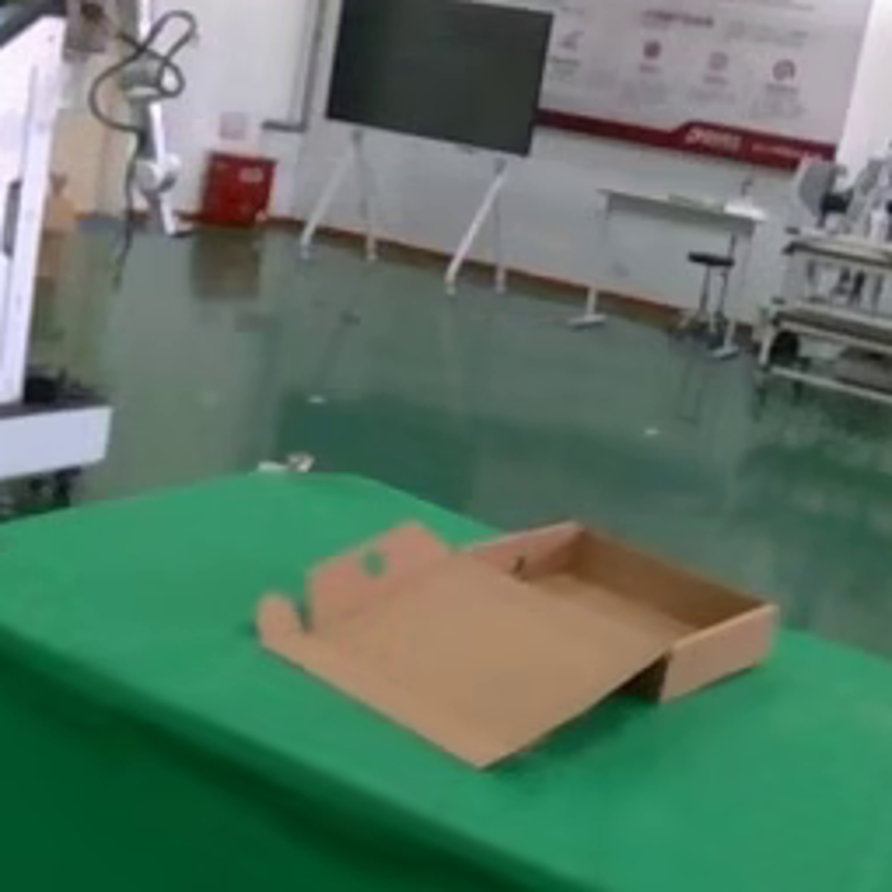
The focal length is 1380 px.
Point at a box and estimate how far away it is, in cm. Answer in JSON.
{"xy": [494, 641], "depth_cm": 112.9}
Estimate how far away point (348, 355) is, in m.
6.331
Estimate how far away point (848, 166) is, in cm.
850.4
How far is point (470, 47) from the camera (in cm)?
863.7
